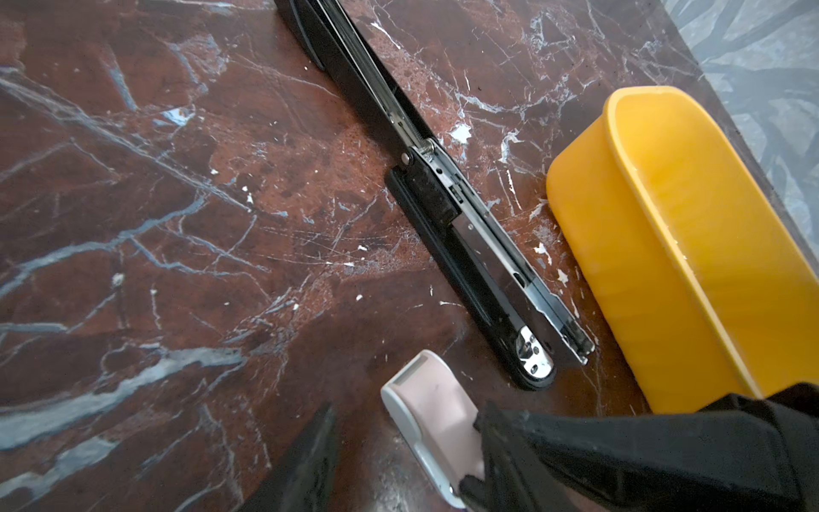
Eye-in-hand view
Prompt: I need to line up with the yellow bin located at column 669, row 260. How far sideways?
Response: 14.2 centimetres right

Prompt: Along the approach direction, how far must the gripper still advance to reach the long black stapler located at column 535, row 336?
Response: 5.8 centimetres

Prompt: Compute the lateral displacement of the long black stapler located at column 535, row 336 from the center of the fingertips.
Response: 7.0 centimetres right

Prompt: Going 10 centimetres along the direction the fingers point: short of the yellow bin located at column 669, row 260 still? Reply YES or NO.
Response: NO

